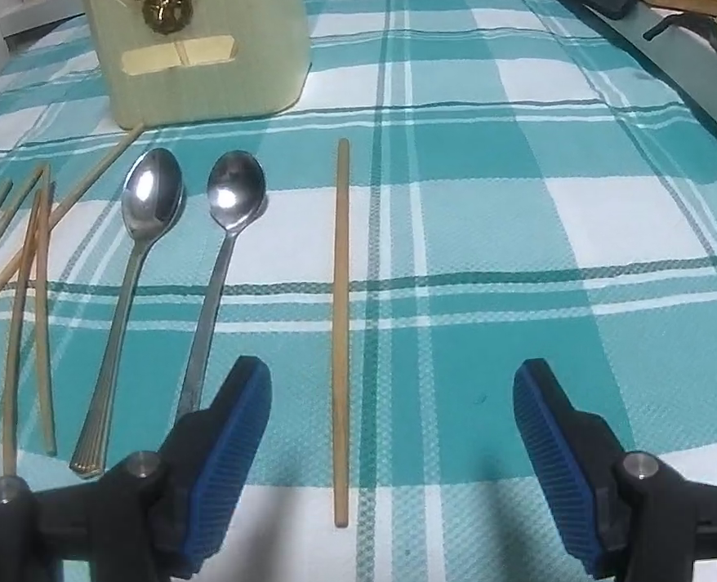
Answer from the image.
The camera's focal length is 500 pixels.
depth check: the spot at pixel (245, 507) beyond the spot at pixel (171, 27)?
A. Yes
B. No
B.
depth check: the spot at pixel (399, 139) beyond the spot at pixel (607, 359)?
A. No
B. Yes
B.
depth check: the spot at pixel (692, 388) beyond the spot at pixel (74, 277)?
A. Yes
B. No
B.
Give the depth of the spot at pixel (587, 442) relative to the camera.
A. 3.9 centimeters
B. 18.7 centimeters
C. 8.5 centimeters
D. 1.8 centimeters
C.
